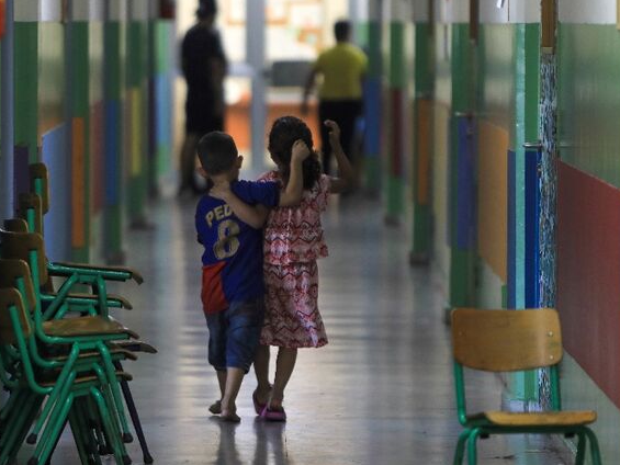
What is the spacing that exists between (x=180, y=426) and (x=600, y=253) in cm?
296

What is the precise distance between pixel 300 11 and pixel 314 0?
8.7 inches

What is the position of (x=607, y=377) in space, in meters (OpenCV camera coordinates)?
(0.97, 0.47, 12.05)

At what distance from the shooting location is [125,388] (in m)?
13.0

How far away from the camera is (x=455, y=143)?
1981cm

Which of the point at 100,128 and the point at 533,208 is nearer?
the point at 533,208

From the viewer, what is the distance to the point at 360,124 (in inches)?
1440

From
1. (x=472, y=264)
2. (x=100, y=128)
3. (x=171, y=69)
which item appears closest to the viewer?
(x=472, y=264)

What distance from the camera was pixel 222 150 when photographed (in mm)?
14014

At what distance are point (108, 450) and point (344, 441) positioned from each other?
1.15m

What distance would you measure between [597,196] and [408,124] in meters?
17.0

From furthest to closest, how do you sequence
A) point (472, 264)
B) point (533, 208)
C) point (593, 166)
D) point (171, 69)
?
point (171, 69)
point (472, 264)
point (533, 208)
point (593, 166)

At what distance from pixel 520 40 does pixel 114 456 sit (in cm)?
338

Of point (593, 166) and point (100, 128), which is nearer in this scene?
point (593, 166)

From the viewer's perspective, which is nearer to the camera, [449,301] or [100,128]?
[449,301]

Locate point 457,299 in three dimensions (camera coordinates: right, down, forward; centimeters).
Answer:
(78, 36, 1974)

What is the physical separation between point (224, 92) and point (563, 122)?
20600mm

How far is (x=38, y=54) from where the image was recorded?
16146 mm

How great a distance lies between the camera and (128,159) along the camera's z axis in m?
28.3

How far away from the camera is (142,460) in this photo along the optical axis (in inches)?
527

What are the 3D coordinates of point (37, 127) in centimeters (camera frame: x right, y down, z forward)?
(-117, -45, 1589)

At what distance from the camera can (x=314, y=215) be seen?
14275 millimetres

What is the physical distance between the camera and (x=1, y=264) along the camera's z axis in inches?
486
